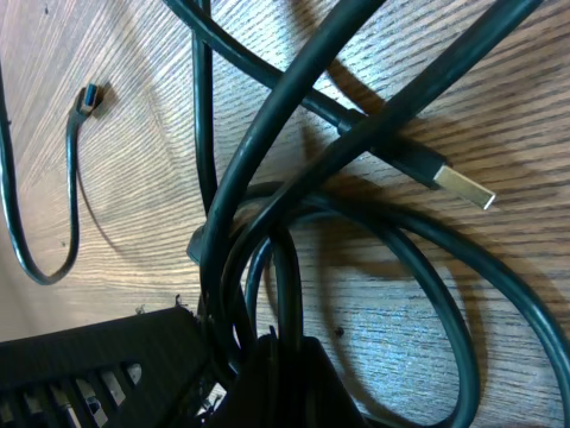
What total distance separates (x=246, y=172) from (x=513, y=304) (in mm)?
74

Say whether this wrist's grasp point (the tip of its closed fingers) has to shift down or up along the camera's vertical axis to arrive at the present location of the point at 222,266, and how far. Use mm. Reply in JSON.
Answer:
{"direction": "up", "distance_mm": 20}

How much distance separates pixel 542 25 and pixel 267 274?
0.375 feet

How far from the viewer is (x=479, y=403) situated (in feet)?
0.349

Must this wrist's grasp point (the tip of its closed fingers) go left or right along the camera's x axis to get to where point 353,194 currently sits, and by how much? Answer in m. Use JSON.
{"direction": "right", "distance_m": 0.019}

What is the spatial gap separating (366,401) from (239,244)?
8.4 centimetres

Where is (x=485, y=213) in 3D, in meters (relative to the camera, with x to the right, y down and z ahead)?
(0.048, 0.000, 0.092)

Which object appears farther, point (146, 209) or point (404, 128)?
point (146, 209)

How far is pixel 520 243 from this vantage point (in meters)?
0.088

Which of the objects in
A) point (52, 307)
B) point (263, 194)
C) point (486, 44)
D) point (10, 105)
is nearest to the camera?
point (486, 44)

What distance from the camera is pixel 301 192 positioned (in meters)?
0.092

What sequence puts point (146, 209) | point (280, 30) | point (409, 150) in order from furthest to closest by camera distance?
point (146, 209)
point (280, 30)
point (409, 150)

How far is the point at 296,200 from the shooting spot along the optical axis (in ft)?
0.306

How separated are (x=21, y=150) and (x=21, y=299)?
0.393 m

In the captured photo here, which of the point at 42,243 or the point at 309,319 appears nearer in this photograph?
the point at 309,319

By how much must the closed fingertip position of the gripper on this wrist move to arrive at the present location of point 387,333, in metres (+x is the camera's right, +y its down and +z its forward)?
(0.032, 0.004, 0.030)

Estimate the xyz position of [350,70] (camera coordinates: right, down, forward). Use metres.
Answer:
(0.018, -0.039, 0.104)

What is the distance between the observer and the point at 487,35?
0.072 m

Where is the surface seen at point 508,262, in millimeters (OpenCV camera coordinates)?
(54, 12, 92)

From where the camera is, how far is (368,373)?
0.137 meters

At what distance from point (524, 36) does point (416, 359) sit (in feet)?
0.305

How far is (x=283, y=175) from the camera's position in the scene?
0.133 metres

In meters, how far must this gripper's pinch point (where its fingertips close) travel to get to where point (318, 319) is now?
0.052

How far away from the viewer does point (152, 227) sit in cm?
21.5

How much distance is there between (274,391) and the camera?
0.067m

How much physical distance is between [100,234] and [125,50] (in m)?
0.146
